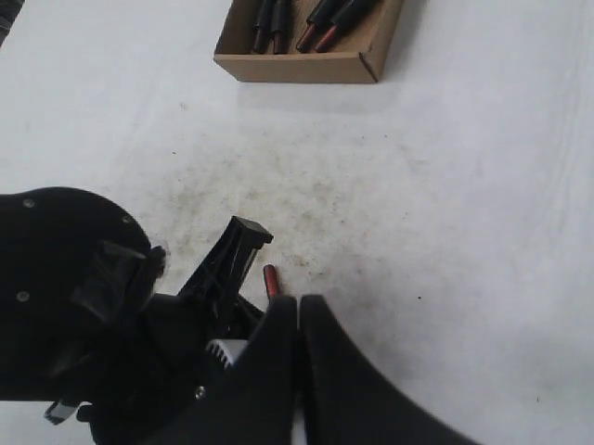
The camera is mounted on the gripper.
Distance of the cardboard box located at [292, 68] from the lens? 39 cm
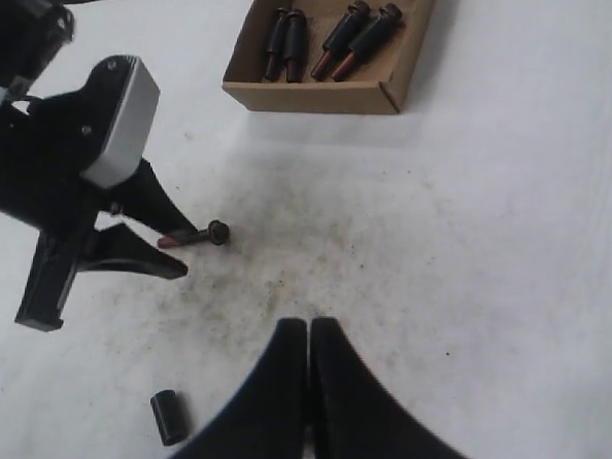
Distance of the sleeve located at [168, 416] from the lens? 36 cm
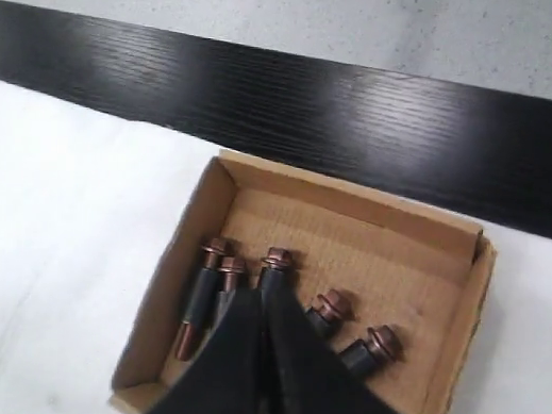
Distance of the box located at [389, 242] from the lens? 31 cm
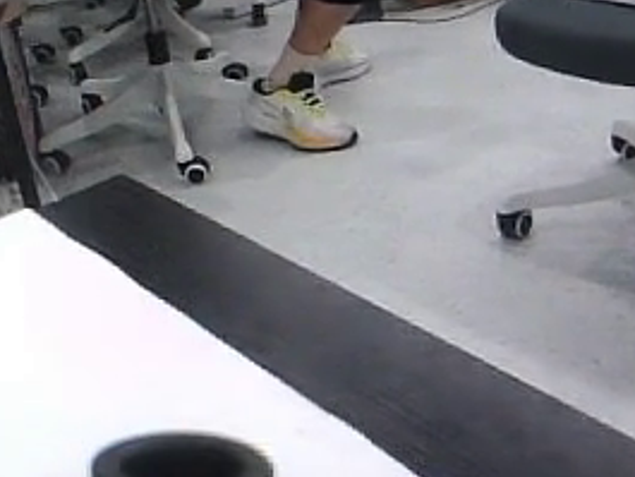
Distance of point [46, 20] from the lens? 331 cm
